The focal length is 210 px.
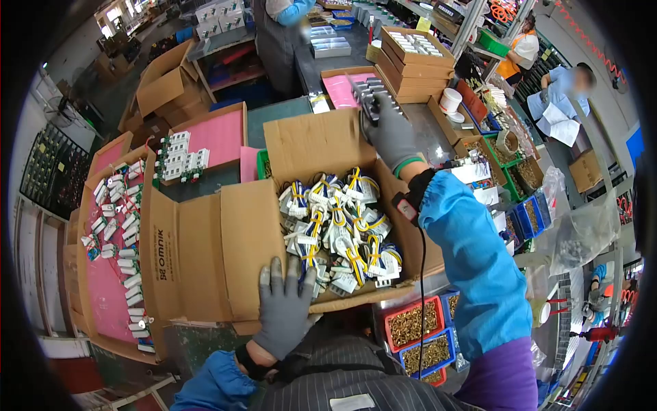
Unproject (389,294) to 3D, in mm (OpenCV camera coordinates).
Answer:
(112, 166, 353)

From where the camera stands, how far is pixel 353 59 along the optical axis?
3.167 feet

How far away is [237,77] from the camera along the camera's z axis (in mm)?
1409

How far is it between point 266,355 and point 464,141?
3.251ft

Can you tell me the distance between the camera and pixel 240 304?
334 millimetres

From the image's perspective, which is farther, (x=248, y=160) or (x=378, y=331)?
(x=248, y=160)

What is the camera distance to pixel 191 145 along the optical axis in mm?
762

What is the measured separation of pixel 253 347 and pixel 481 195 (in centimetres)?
76.2

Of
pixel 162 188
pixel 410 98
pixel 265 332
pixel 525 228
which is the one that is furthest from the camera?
pixel 410 98

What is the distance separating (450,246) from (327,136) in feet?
1.024

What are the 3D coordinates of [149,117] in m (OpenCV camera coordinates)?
(-1.595, -0.778, 1.235)

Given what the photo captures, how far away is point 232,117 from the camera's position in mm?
782

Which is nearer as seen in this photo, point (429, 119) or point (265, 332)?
point (265, 332)

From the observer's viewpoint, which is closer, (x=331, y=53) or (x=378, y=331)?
(x=378, y=331)

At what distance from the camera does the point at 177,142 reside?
0.730 metres

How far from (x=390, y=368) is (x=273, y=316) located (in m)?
0.271

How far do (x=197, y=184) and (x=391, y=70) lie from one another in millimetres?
957

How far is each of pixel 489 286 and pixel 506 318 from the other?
0.170 feet

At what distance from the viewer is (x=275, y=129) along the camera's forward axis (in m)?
0.400

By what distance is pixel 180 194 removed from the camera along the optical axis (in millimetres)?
725

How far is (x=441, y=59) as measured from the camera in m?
0.643

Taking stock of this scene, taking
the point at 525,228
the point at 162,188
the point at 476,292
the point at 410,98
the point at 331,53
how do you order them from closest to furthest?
the point at 476,292
the point at 525,228
the point at 162,188
the point at 410,98
the point at 331,53

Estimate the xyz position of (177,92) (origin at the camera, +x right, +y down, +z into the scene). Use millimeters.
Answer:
(-942, -695, 912)
